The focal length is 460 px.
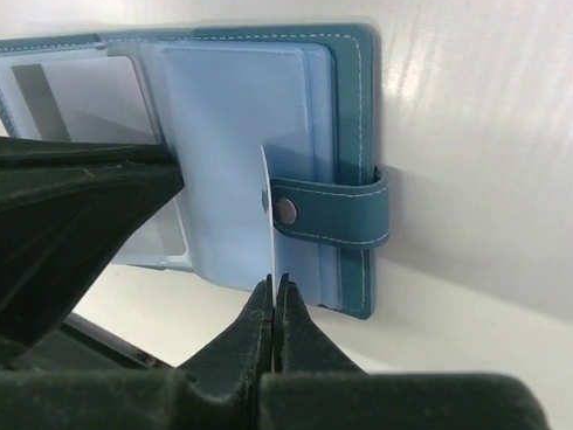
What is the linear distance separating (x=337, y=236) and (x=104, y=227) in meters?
0.08

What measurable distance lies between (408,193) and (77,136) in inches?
5.34

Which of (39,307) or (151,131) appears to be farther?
(151,131)

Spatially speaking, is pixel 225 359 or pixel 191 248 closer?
pixel 225 359

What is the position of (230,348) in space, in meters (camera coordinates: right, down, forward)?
(-0.011, 0.027, 0.091)

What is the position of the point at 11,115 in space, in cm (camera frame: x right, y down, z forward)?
(-11.6, -4.2, 19.7)

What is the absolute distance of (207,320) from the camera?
8.80 inches

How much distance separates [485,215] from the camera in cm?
13.6

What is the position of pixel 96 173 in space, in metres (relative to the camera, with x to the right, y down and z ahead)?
(-0.063, -0.014, 0.154)

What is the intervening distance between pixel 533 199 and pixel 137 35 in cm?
13.8

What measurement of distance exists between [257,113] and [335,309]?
80mm

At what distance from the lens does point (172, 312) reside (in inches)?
9.17

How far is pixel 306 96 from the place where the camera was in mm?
140

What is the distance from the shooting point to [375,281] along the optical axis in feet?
0.55

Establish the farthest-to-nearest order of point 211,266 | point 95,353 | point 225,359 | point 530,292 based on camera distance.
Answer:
point 95,353, point 211,266, point 530,292, point 225,359

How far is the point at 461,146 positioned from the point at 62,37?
0.483ft

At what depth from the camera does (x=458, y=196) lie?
0.14m

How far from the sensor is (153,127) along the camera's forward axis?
17.8 centimetres

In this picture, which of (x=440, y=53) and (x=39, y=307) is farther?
(x=39, y=307)

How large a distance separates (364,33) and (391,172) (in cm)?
4.2

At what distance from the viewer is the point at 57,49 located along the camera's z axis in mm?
173

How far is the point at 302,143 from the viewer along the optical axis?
0.489ft

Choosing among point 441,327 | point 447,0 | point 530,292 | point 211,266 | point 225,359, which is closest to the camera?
point 225,359
